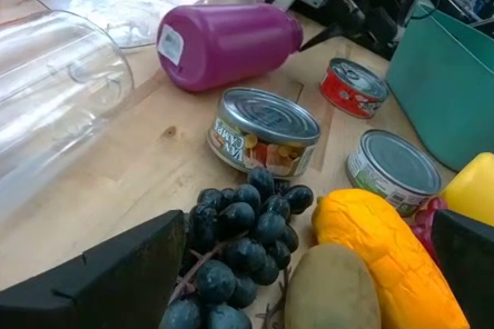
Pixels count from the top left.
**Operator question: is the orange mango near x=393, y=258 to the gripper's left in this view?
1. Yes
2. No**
2.

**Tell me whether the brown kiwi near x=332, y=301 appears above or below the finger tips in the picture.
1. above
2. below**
2.

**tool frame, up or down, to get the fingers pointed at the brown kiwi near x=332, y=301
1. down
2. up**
1.

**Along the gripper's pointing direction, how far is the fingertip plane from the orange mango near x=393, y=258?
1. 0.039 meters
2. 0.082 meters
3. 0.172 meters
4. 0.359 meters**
2.

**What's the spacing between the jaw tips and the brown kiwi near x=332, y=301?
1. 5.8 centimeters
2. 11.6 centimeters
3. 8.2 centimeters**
3.

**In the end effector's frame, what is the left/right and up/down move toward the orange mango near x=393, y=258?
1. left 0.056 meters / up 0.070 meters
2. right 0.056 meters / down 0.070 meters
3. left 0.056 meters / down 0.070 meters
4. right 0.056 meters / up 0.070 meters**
2.

